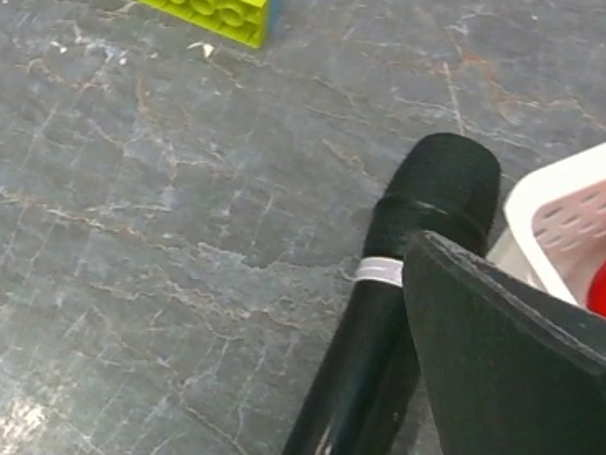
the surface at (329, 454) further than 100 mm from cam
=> Yes.
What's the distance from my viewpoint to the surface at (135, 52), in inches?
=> ~13.5 in.
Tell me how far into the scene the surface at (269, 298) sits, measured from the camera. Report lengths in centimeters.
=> ~29.9 cm.
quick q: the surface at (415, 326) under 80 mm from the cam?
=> No.
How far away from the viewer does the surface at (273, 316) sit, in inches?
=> ~11.7 in.
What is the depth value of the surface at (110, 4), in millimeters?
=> ~354 mm.
